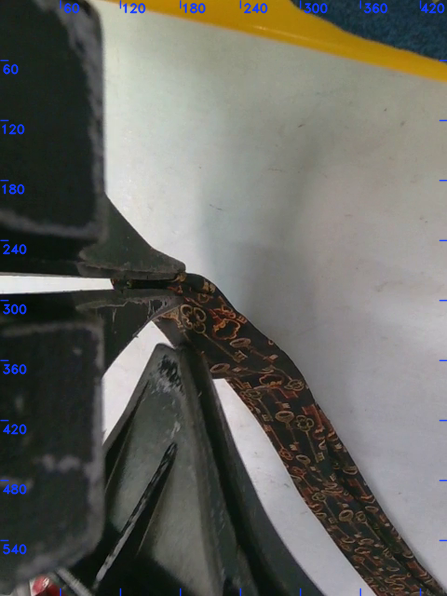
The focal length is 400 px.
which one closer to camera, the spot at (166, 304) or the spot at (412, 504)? The spot at (166, 304).
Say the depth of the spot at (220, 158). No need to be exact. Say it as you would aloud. One hundred sixty-three millimetres.
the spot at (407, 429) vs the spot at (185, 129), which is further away The spot at (407, 429).
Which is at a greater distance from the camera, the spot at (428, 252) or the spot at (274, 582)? The spot at (428, 252).
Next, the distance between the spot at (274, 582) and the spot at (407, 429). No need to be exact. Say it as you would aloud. One hundred thirty-six millimetres.
